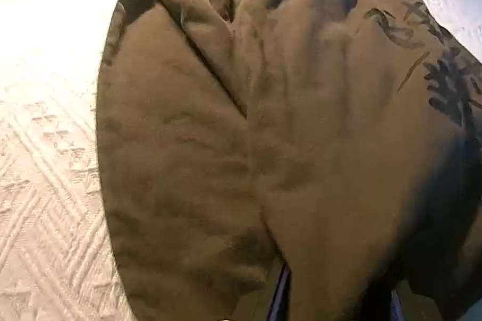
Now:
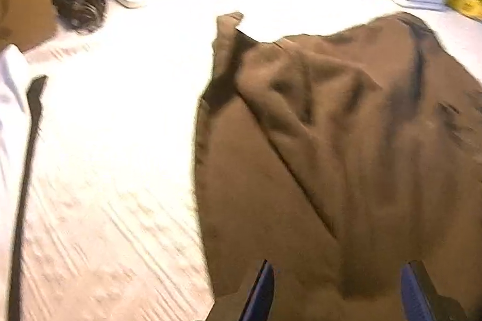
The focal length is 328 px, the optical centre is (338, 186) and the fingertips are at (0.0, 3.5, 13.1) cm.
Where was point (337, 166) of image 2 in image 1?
[255, 53]
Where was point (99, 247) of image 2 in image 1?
out of view
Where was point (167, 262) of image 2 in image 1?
[63, 168]
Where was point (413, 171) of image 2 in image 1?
[342, 60]
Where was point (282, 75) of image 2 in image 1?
out of view
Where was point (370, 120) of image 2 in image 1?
[295, 17]
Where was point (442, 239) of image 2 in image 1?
[375, 116]
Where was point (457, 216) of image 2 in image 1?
[392, 95]
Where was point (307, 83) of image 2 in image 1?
out of view
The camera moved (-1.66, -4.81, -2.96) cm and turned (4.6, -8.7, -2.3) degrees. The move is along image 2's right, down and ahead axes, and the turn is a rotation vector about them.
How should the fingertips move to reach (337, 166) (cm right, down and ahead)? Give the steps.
In image 1: (255, 53)
Lens distortion: too large to triangulate
Depth by eye ≈ 21.1 cm
Right of the camera = (x − centre x) × depth ÷ focal length = (337 − 338) × 21.1 ÷ 328 = -0.1 cm
Down from the camera = (y − centre y) × depth ÷ focal length = (166 − 186) × 21.1 ÷ 328 = -1.3 cm
From the fingertips = (right, down, depth) − fingertips = (-0.1, -1.3, 21.1) − (0.0, 3.5, 13.1) = (-0.1, -4.8, 8.0) cm
Is that point where the fingertips would close? no
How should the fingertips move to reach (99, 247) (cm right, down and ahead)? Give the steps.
In image 1: out of view, so can't triangulate
Depth by eye ≈ 15.5 cm
Right of the camera ≈ -14.3 cm
Down from the camera ≈ 3.6 cm
From the fingertips = (right, down, depth) − fingertips = (-14.3, 3.6, 15.5) − (0.0, 3.5, 13.1) = (-14.3, 0.1, 2.4) cm
Is that point where the fingertips would close? no
